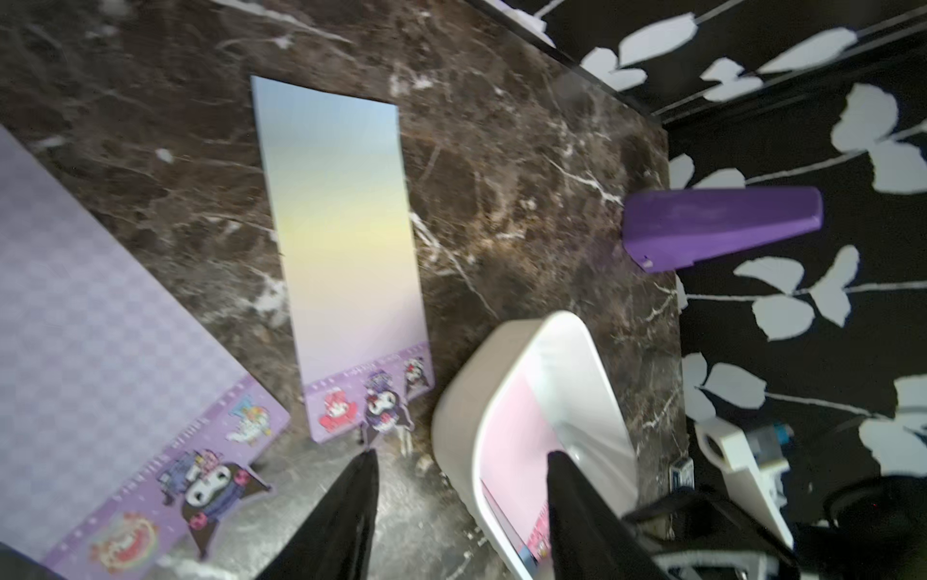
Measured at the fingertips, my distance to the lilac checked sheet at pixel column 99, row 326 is 17.1 centimeters.
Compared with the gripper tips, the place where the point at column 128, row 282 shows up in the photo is higher.
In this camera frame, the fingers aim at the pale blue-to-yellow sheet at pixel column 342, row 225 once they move up.
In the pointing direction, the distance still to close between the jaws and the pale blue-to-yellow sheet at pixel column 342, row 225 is 14.8 centimeters.
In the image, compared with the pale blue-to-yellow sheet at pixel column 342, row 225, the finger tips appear lower.
